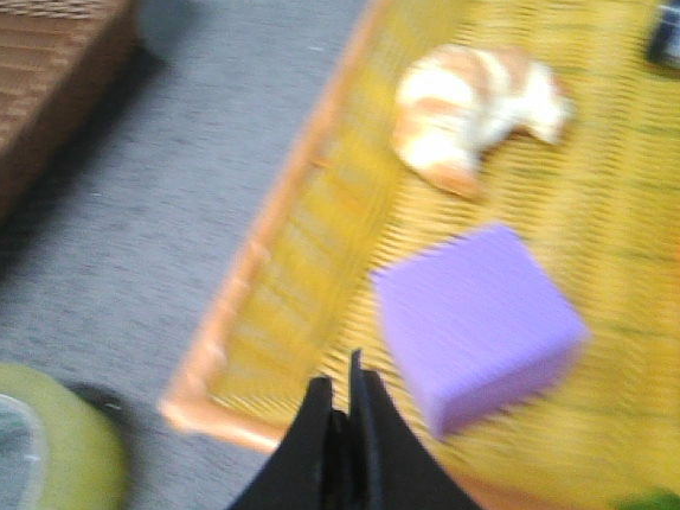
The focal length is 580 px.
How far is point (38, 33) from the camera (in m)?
0.474
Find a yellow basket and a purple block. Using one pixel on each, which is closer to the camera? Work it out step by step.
Yellow basket: at (262, 298), depth ≈ 25.9 cm
Purple block: at (474, 327), depth ≈ 22.2 cm
Comparison: 22.2 < 25.9
Closer: purple block
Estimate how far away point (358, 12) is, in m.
0.454
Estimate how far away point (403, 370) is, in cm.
25.2
